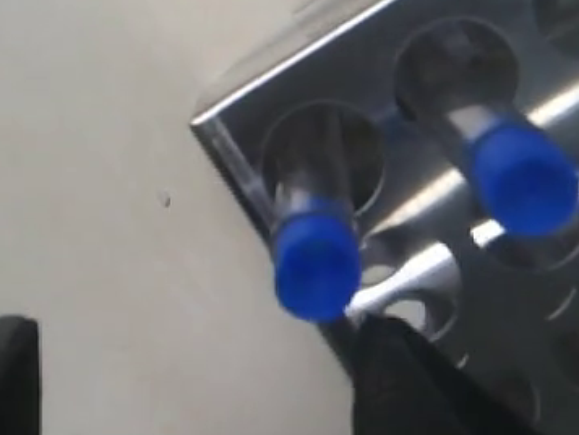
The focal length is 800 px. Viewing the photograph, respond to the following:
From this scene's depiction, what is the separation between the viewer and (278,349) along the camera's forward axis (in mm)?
226

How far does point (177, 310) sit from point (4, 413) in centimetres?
12.6

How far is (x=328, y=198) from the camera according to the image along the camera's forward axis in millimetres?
117

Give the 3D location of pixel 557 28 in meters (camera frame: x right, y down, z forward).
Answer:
(0.043, -0.031, 0.135)

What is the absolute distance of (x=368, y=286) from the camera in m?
0.140

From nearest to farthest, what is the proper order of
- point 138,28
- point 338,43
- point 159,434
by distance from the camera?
point 338,43 < point 138,28 < point 159,434

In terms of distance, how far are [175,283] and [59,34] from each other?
7.4 centimetres

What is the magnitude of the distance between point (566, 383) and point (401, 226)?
4.0 cm

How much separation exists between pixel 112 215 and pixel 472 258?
4.28 inches

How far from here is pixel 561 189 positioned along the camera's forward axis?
102mm

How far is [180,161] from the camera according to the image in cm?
21.4

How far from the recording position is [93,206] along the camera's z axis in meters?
0.213

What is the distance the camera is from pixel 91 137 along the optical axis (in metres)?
0.210

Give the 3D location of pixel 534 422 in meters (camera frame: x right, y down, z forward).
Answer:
(0.041, 0.035, 0.146)

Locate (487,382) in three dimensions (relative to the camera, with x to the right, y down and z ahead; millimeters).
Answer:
(33, 28, 144)

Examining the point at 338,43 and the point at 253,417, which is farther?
the point at 253,417

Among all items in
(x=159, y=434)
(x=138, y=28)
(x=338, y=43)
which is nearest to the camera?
(x=338, y=43)

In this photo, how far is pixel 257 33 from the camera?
21.0 centimetres

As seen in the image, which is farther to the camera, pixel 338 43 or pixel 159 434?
pixel 159 434

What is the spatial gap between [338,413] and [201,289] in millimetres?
52

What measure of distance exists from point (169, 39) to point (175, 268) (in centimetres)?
6.2

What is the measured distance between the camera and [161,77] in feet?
0.685

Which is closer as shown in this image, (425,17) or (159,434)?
(425,17)
